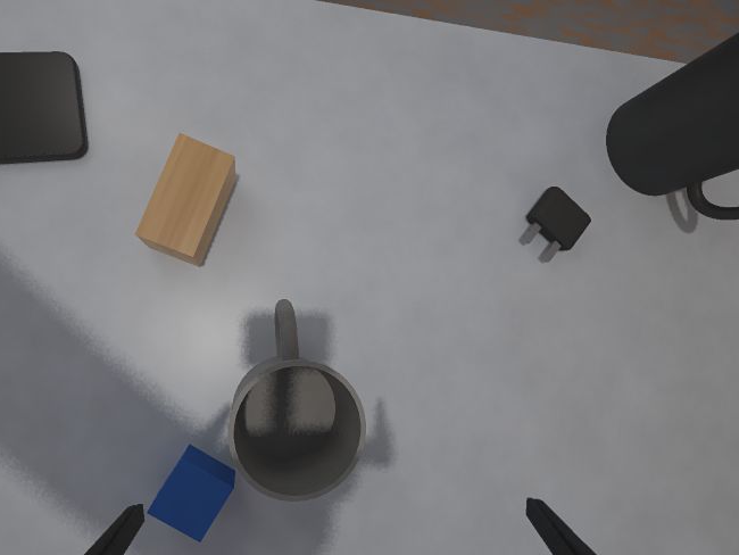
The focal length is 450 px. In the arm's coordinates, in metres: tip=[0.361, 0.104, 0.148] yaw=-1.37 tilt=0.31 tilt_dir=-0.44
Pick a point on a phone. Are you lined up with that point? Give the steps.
Phone: at (0, 108)
Spot straight below the gripper: (276, 399)
Gap right in the picture ≈ -0.175 m
Gap up in the picture ≈ 0.194 m
Picture right, in the arm's axes = (cos(yaw), sin(yaw)) = (cos(-1.37), sin(-1.37)) = (0.199, -0.980)
Picture up, in the arm's axes = (-sin(yaw), cos(yaw)) = (0.980, 0.199)
Move = gap right · picture right + gap up · picture up = -0.175 · (0.199, -0.980) + 0.194 · (0.980, 0.199) = (0.155, 0.210) m
Target = tip + move = (0.361, 0.104) + (0.155, 0.210) = (0.516, 0.314) m
Distance to move = √(0.155² + 0.210²) = 0.261 m
Lined up (within 0.02 m)? 0.261 ≥ 0.02, so no
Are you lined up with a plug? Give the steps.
Plug: at (556, 222)
Spot straight below the gripper: (276, 399)
Gap right in the picture ≈ 0.218 m
Gap up in the picture ≈ 0.128 m
Picture right, in the arm's axes = (cos(yaw), sin(yaw)) = (cos(-1.37), sin(-1.37)) = (0.199, -0.980)
Picture up, in the arm's axes = (-sin(yaw), cos(yaw)) = (0.980, 0.199)
Move = gap right · picture right + gap up · picture up = 0.218 · (0.199, -0.980) + 0.128 · (0.980, 0.199) = (0.169, -0.188) m
Target = tip + move = (0.361, 0.104) + (0.169, -0.188) = (0.530, -0.084) m
Distance to move = √(0.169² + (-0.188)²) = 0.253 m
Lined up (within 0.02 m)? 0.253 ≥ 0.02, so no
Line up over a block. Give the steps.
Block: at (193, 494)
Spot straight below the gripper: (276, 399)
Gap right in the picture ≈ -0.053 m
Gap up in the picture ≈ -0.049 m
Picture right, in the arm's axes = (cos(yaw), sin(yaw)) = (cos(-1.37), sin(-1.37)) = (0.199, -0.980)
Picture up, in the arm's axes = (-sin(yaw), cos(yaw)) = (0.980, 0.199)
Move = gap right · picture right + gap up · picture up = -0.053 · (0.199, -0.980) + (-0.049) · (0.980, 0.199) = (-0.059, 0.042) m
Target = tip + move = (0.361, 0.104) + (-0.059, 0.042) = (0.302, 0.146) m
Distance to move = √((-0.059)² + 0.042²) = 0.072 m
Lined up already (within 0.02 m)? 0.072 ≥ 0.02, so no
